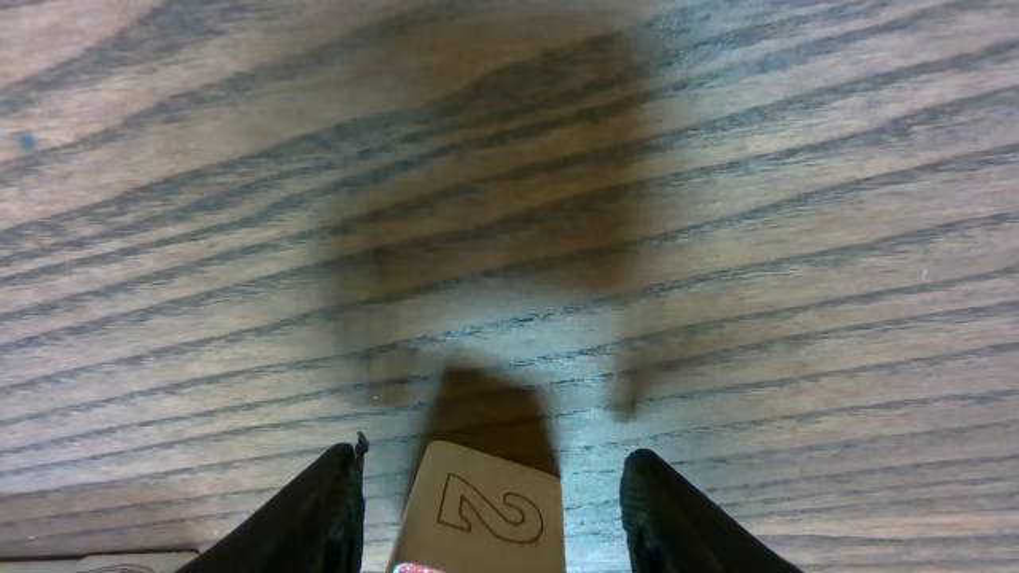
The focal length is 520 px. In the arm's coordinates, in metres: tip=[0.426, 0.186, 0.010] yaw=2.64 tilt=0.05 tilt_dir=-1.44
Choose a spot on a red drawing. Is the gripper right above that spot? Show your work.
Red drawing: pixel (518, 530)
Where the gripper would land: (506, 426)
Error right in the image ~ 0.002 m
Error up in the image ~ -0.010 m
Image right, in the arm's axes = (cos(yaw), sin(yaw)) = (cos(2.64), sin(2.64)) = (-0.877, 0.481)
Image up, in the arm's axes = (-sin(yaw), cos(yaw)) = (-0.481, -0.877)
Move = error right * image right + error up * image up = 0.002 * (-0.877, 0.481) + (-0.010) * (-0.481, -0.877) = (0.003, 0.010) m
Target = tip + move = (0.426, 0.186) + (0.003, 0.010) = (0.429, 0.196) m
Length of the move = sqrt(0.003**2 + 0.010**2) = 0.010 m
Lined up (within 0.02 m)? 0.010 < 0.02, so yes
